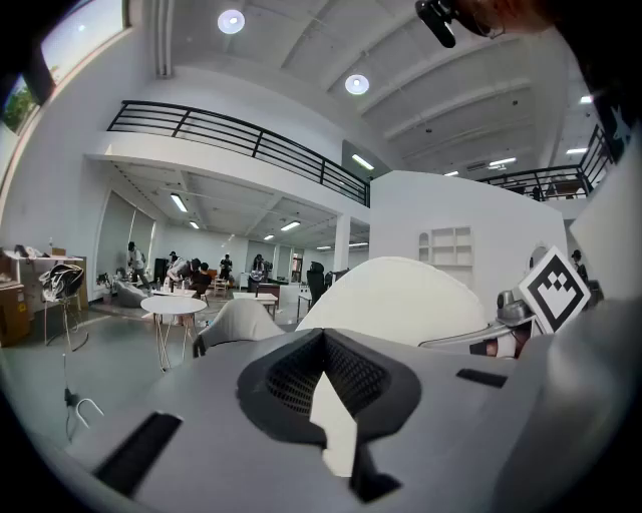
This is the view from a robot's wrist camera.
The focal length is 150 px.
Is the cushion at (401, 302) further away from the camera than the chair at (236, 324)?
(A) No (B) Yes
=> (A) No
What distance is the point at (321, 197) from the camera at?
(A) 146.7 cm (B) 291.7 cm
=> (B) 291.7 cm
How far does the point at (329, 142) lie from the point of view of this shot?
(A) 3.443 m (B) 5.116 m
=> (A) 3.443 m
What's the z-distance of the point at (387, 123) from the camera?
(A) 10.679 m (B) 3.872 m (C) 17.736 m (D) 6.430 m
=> (B) 3.872 m
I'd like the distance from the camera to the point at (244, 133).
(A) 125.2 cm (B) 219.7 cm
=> (B) 219.7 cm
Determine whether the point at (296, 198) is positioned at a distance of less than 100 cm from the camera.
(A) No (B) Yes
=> (A) No
